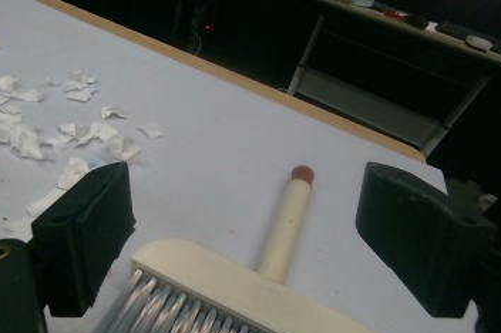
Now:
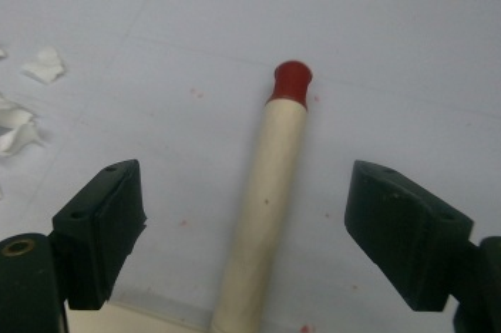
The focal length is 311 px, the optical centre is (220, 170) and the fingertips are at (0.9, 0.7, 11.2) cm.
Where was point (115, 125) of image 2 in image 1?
[191, 171]
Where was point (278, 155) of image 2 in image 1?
[296, 204]
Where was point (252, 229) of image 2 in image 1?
[282, 233]
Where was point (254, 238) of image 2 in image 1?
[283, 236]
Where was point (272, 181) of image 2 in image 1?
[293, 215]
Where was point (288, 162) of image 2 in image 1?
[301, 209]
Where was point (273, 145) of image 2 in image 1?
[294, 198]
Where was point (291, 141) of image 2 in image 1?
[304, 199]
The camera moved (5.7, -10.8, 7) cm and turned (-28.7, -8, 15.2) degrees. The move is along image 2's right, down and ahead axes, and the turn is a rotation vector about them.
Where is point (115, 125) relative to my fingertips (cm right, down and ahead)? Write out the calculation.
Same point in image 1: (191, 171)
Lens distortion: small
Without the rotation = (191, 171) rotated by (28.7, 8, -15.2) degrees = (213, 6)
Parallax in y = 6 - 125 = -119 px
Pixels from centre = 6 - 170 = -164 px
Depth = (focal length * move down - pixels from centre * move ahead) / parallax = (311 * (-10.8) - (-164) * 7) / (-119) = (-3358.8 - (-1148)) / (-119) = -2210.8 / (-119) = 18.6 cm
Right of the camera = (x - centre x) * depth / focal length = (115 - 220) * 18.6 / 311 = -6.3 cm
Down from the camera = (y - centre y) * depth / focal length = (125 - 170) * 18.6 / 311 = -2.7 cm
Offset = (right, down, depth) - fingertips = (-6.3, -2.7, 18.6) - (0.9, 0.7, 11.2) = (-7.2, -3.4, 7.4) cm
Between the fingers? no
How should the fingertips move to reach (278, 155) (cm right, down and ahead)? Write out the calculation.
Same point in image 1: (296, 204)
Lens distortion: small
Without the rotation = (296, 204) rotated by (28.7, 8, -15.2) degrees = (339, 9)
Parallax in y = 9 - 155 = -146 px
Pixels from centre = 9 - 170 = -161 px
Depth = (focal length * move down - pixels from centre * move ahead) / parallax = (311 * (-10.8) - (-161) * 7) / (-146) = (-3358.8 - (-1127)) / (-146) = -2231.8 / (-146) = 15.3 cm
Right of the camera = (x - centre x) * depth / focal length = (278 - 220) * 15.3 / 311 = 2.9 cm
Down from the camera = (y - centre y) * depth / focal length = (155 - 170) * 15.3 / 311 = -0.7 cm
Offset = (right, down, depth) - fingertips = (2.9, -0.7, 15.3) - (0.9, 0.7, 11.2) = (2.0, -1.4, 4.1) cm
Between the fingers? no
